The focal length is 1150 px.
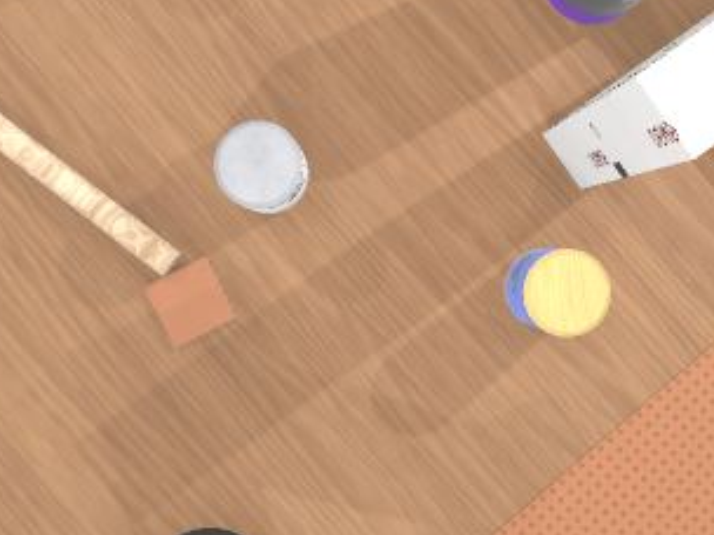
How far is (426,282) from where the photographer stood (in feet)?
3.21

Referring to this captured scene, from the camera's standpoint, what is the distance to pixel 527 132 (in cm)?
97.7

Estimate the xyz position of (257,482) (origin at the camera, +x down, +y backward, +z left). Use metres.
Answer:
(0.182, -0.981, 0.084)

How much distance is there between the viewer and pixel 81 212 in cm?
95.8

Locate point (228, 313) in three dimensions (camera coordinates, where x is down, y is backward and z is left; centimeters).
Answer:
(3.8, -97.2, 10.8)

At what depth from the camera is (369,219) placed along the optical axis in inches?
38.49

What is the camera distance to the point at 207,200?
977 millimetres

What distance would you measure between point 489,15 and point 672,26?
0.16m

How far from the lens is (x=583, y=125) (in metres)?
0.83

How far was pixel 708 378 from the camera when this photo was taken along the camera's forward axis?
5.549 ft

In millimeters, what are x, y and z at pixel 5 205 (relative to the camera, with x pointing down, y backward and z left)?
(-53, -977, 296)

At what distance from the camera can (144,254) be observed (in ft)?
3.13

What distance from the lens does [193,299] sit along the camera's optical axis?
972 millimetres
